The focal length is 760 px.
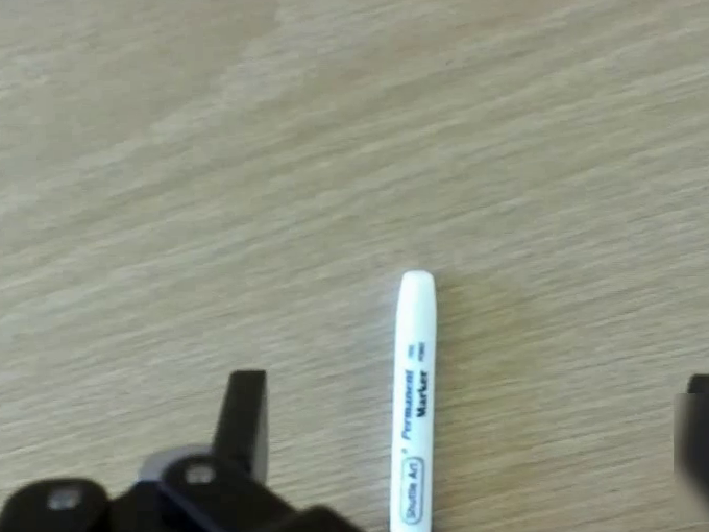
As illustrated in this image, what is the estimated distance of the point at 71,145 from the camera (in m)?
0.201

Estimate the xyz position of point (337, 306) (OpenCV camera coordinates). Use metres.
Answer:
(-0.005, 0.012, 0.223)

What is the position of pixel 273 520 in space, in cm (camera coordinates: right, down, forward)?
(-1.0, 3.3, 9.6)

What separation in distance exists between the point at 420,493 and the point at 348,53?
0.133 meters

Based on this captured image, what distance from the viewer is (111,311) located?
0.218 metres

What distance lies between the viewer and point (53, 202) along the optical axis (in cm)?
20.6

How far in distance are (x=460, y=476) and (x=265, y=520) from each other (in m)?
0.162

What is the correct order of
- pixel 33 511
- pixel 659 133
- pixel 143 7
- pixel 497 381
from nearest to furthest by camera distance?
pixel 33 511 → pixel 143 7 → pixel 659 133 → pixel 497 381

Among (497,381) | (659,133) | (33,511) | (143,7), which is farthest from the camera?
(497,381)

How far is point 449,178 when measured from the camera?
0.213 m

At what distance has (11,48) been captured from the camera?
0.192 metres

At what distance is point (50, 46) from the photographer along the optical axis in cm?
19.2

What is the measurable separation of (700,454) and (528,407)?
0.290ft

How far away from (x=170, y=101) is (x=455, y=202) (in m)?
0.081

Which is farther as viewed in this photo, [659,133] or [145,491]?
[659,133]

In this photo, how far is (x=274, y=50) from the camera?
7.77 inches

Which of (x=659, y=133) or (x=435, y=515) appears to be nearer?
(x=659, y=133)

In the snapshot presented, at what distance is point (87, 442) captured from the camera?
0.232 m

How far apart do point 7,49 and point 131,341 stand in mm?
84

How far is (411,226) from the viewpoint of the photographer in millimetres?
217

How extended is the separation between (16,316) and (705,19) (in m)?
0.203

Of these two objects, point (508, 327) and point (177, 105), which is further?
point (508, 327)

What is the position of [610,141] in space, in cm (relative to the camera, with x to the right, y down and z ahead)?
(7.0, -3.4, 21.3)
